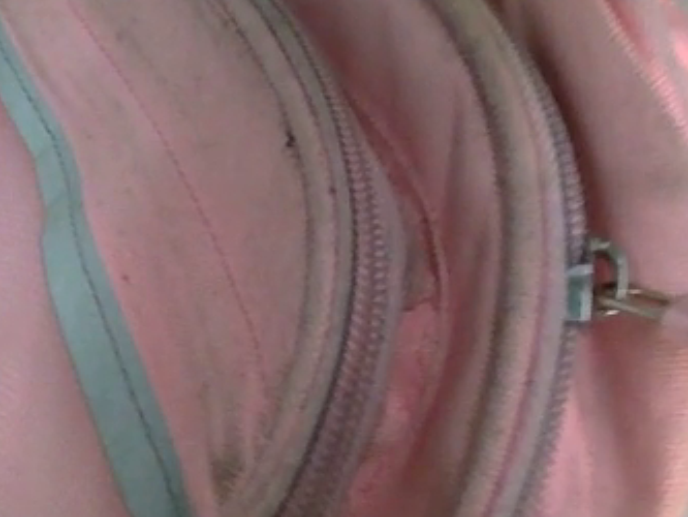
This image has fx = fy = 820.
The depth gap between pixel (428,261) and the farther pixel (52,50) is 7 cm.
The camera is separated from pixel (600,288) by 10 cm.
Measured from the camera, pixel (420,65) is 12 cm away.
